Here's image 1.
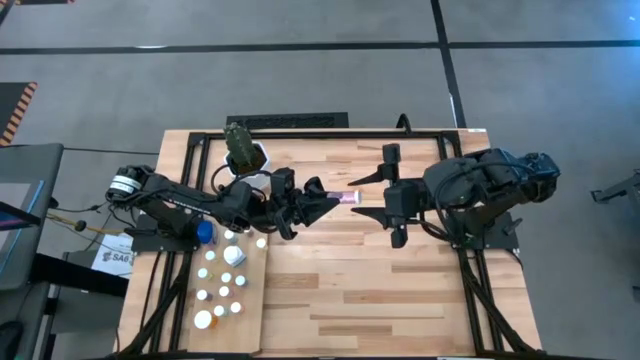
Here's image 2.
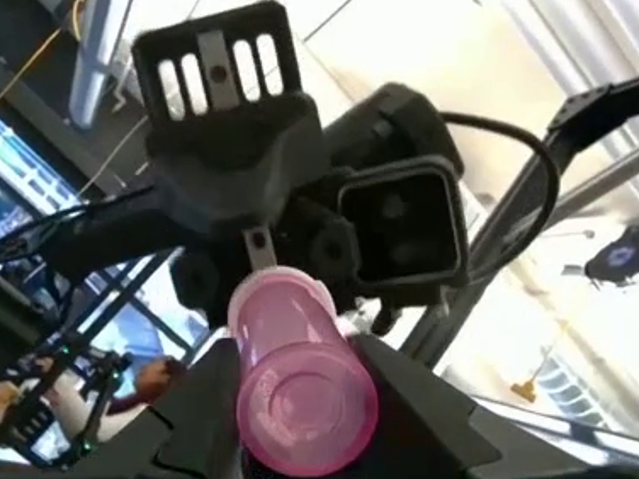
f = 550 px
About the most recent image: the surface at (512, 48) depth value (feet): 8
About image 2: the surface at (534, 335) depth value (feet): 11
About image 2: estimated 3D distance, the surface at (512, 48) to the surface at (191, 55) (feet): 8
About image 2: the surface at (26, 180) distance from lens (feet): 13
